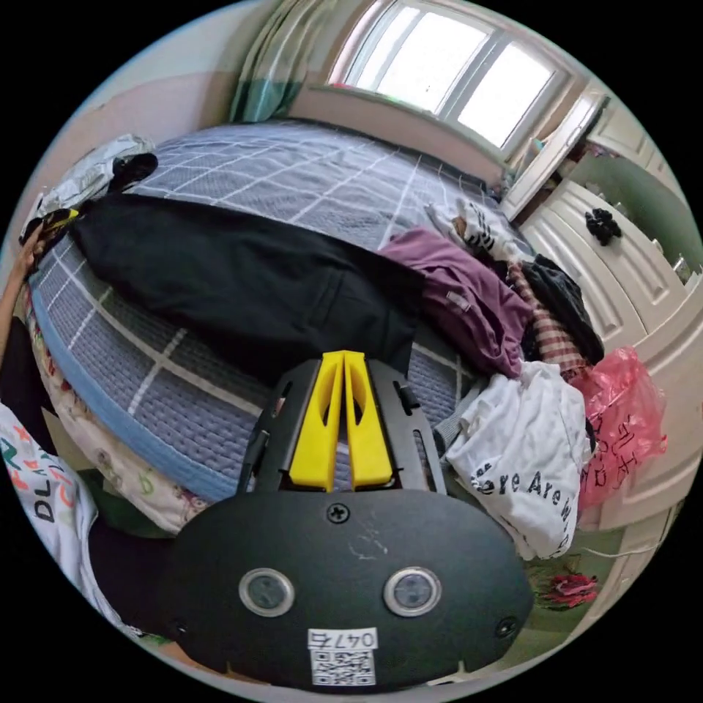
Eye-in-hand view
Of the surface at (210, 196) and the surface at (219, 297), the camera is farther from the surface at (210, 196).
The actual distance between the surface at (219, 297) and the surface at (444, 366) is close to 0.335 meters.
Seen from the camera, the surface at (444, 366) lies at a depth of 0.310 meters.
